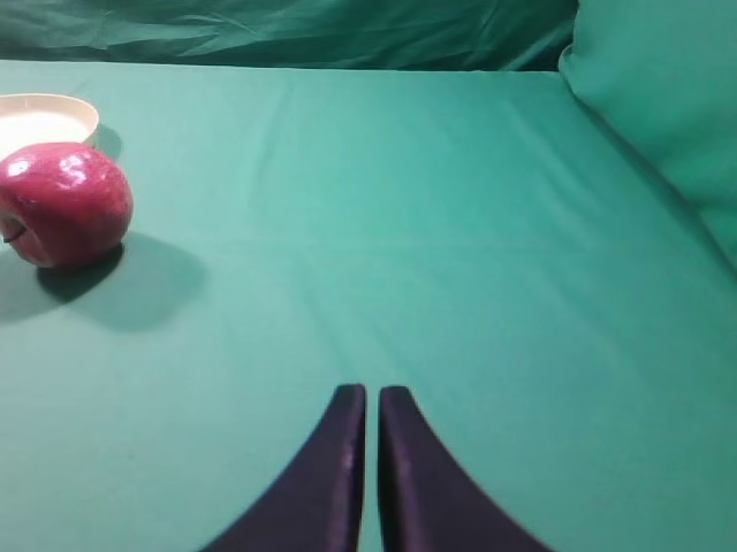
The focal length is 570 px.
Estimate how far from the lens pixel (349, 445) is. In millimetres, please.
91mm
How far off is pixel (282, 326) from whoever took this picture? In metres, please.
0.321m
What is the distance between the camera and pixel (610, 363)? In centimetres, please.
30.2cm
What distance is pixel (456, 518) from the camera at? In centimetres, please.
7.2cm
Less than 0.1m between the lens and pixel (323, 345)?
No
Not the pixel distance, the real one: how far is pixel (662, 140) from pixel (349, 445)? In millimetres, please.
426mm
